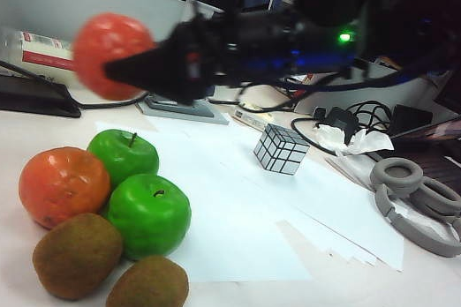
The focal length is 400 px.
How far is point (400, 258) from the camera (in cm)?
57.5
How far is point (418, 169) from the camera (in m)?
0.742
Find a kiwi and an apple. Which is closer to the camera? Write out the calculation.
Kiwi: at (74, 258), depth ≈ 29.8 cm
Apple: at (149, 210), depth ≈ 34.3 cm
Comparison: 29.8 < 34.3
Closer to the camera: kiwi
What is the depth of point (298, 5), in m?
0.314
